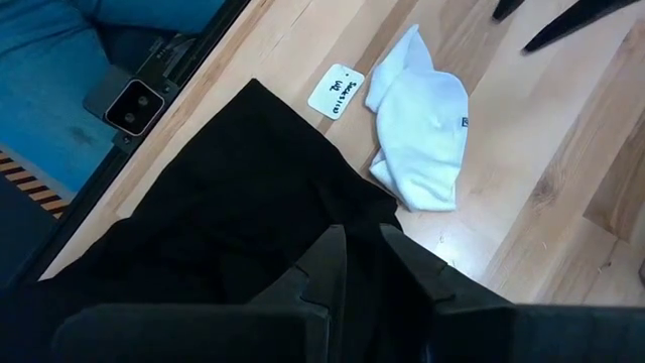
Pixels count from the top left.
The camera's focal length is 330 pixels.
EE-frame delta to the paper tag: 0.0 inches to the left / 1.3 inches up / 8.3 inches forward.
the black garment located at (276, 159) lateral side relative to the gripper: Left.
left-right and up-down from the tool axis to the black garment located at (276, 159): 2.1 inches to the left / 0.9 inches down.
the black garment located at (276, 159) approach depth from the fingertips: 6.6 inches.
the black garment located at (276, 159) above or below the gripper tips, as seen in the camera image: Above.
